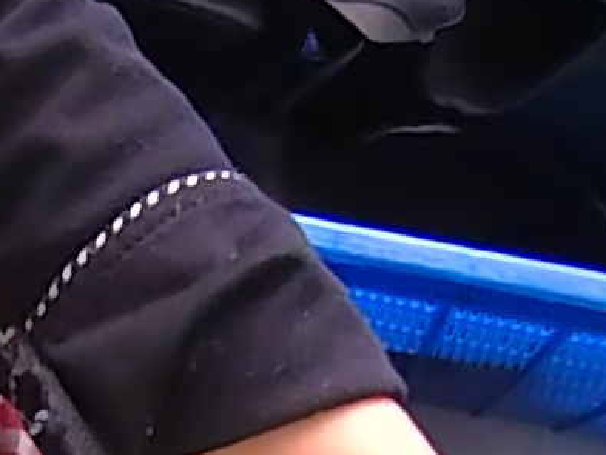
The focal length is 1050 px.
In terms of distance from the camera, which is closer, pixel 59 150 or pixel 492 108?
pixel 59 150

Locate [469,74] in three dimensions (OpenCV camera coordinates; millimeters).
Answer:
(109, -101, 700)

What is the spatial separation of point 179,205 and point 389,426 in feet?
0.243

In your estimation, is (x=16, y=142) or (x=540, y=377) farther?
(x=540, y=377)

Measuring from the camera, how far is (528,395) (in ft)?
2.316

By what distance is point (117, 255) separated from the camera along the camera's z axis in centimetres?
25.9

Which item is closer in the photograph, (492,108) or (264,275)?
(264,275)

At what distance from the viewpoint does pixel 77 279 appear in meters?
0.259

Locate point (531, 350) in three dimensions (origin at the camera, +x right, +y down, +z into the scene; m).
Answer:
(0.130, 0.070, 0.616)

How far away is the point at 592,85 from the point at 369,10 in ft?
0.532

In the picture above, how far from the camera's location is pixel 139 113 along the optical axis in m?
0.279

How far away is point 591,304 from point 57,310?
291mm

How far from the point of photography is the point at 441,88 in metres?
0.706

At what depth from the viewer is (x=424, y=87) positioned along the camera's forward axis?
70.9 cm

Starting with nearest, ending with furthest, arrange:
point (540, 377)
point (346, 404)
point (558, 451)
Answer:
point (346, 404) < point (540, 377) < point (558, 451)

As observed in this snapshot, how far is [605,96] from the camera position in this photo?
650mm

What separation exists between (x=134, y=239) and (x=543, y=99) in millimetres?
442

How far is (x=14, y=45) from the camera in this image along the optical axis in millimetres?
268

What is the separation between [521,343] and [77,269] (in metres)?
0.396

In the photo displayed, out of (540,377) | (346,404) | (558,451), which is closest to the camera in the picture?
(346,404)

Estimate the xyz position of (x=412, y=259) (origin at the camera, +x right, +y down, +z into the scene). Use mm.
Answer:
(49, 15, 485)

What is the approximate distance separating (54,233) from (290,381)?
0.070 meters

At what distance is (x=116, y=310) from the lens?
254 millimetres
